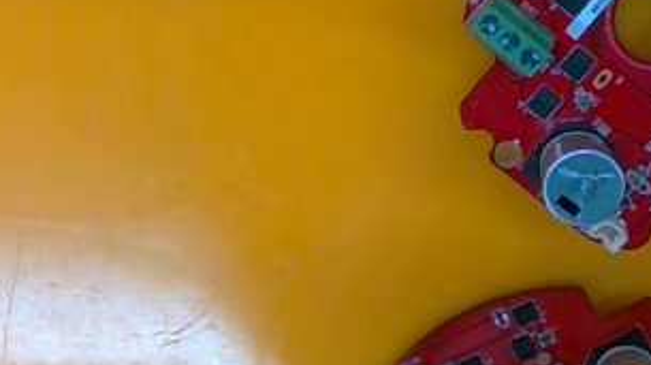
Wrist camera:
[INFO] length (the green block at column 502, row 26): 1.7 cm.
